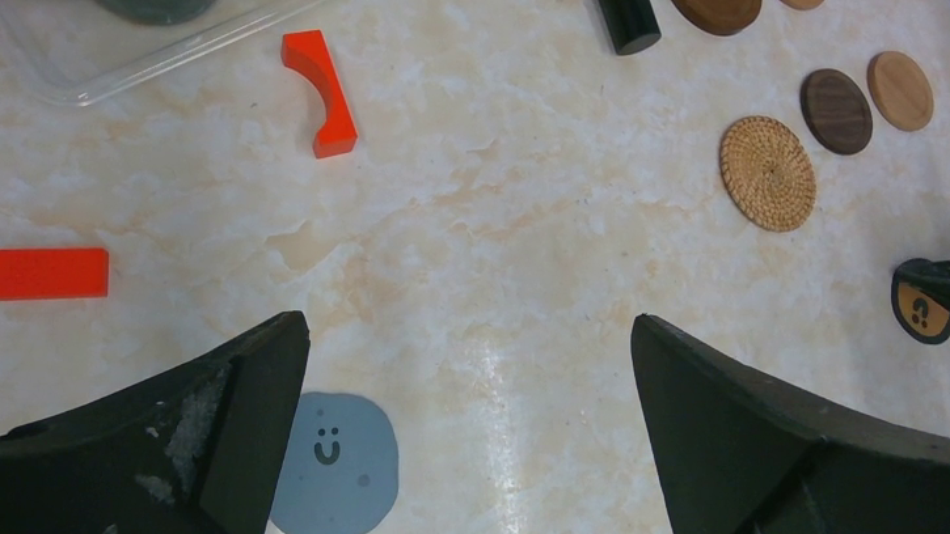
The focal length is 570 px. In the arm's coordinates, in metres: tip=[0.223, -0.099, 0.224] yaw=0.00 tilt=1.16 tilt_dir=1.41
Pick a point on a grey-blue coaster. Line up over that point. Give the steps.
Grey-blue coaster: at (338, 479)
Going straight down, the gripper lands at: (347, 374)
Offset right in the image: about -0.002 m
Offset up in the image: about -0.060 m
Image right, in the arm's axes = (cos(yaw), sin(yaw)) = (cos(0.00), sin(0.00)) = (1.000, 0.000)
Image up, in the arm's axes = (-sin(yaw), cos(yaw)) = (0.000, 1.000)
Move = offset right * image right + offset up * image up = -0.002 * (1.000, 0.000) + (-0.060) * (0.000, 1.000) = (-0.002, -0.060) m
Goal = tip + move = (0.223, -0.099) + (-0.002, -0.060) = (0.221, -0.159) m
Distance to move = sqrt((-0.002)^2 + (-0.060)^2) = 0.060 m
Lined up to begin with (within 0.02 m)? 0.060 >= 0.02, so no
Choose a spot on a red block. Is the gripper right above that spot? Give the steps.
Red block: at (33, 272)
Going straight down, the gripper lands at: (347, 374)
Offset right in the image: about -0.166 m
Offset up in the image: about 0.047 m
Image right, in the arm's axes = (cos(yaw), sin(yaw)) = (cos(0.00), sin(0.00)) = (1.000, 0.000)
Image up, in the arm's axes = (-sin(yaw), cos(yaw)) = (0.000, 1.000)
Move = offset right * image right + offset up * image up = -0.166 * (1.000, 0.000) + 0.047 * (0.000, 1.000) = (-0.166, 0.047) m
Goal = tip + move = (0.223, -0.099) + (-0.166, 0.047) = (0.057, -0.052) m
Distance to move = sqrt((-0.166)^2 + 0.047^2) = 0.173 m
Lined up (within 0.02 m)? 0.173 >= 0.02, so no
